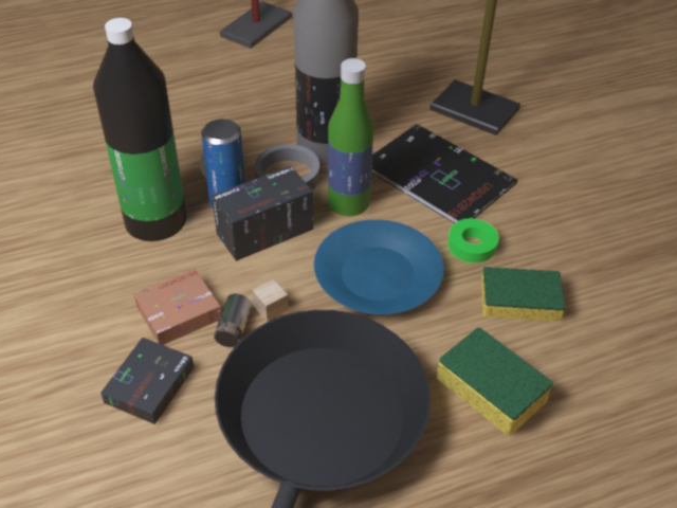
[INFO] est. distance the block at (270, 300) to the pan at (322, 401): 14.8 centimeters
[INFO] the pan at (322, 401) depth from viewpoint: 99.6 centimeters
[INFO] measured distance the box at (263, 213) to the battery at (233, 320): 15.8 centimeters
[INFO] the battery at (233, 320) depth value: 104.2 centimeters
